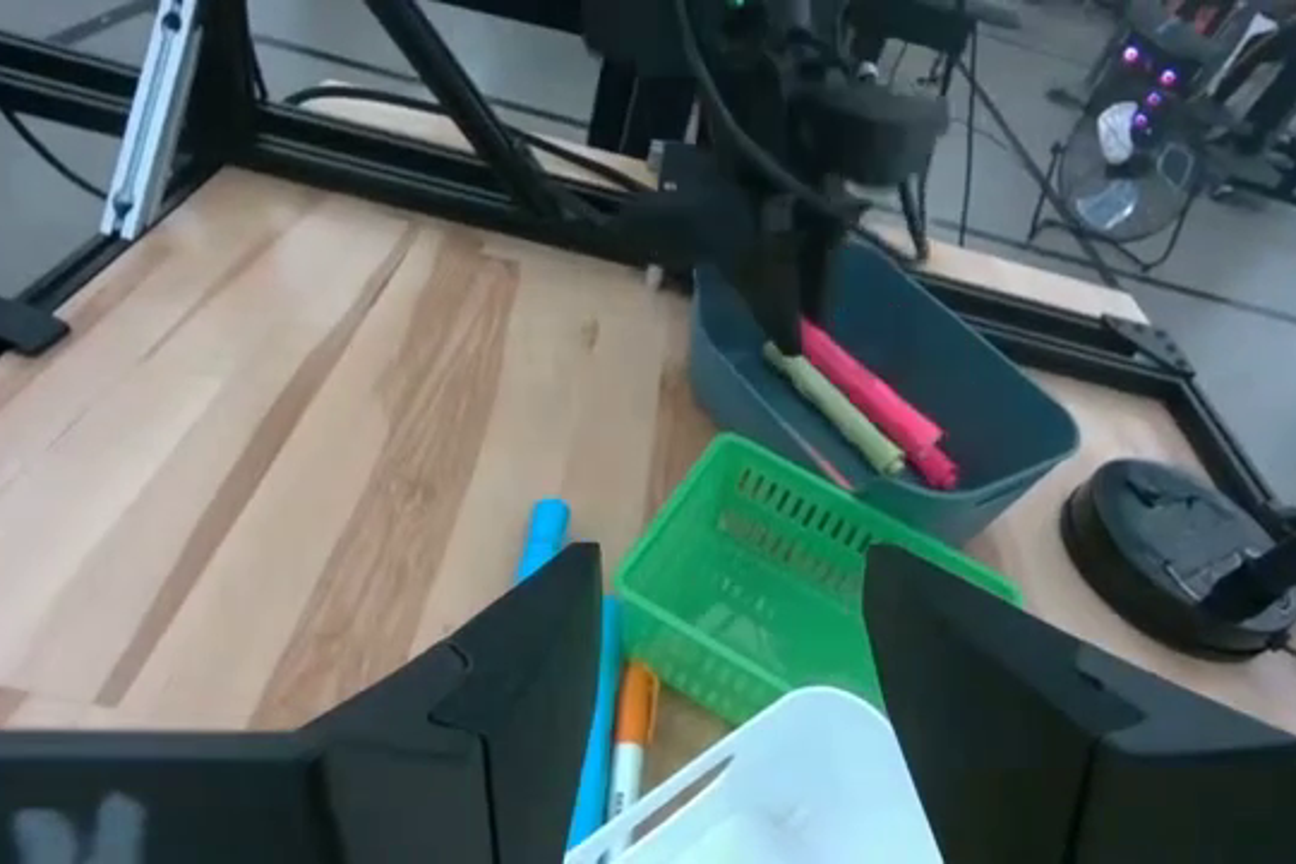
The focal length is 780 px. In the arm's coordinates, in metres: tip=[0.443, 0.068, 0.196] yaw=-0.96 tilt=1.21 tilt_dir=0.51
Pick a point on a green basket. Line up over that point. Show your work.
Green basket: at (783, 577)
Spot straight below the gripper: below the image
Error right in the image ≈ 0.106 m
Error up in the image ≈ 0.167 m
Image right, in the arm's axes = (cos(yaw), sin(yaw)) = (cos(-0.96), sin(-0.96)) = (0.574, -0.819)
Image up, in the arm's axes = (-sin(yaw), cos(yaw)) = (0.819, 0.574)
Move = error right × image right + error up × image up = 0.106 × (0.574, -0.819) + 0.167 × (0.819, 0.574) = (0.198, 0.009) m
Goal = tip + move = (0.443, 0.068) + (0.198, 0.009) = (0.641, 0.077) m
Length of the move = √(0.198² + 0.009²) = 0.198 m
Lined up already (within 0.02 m)? 0.198 ≥ 0.02, so no
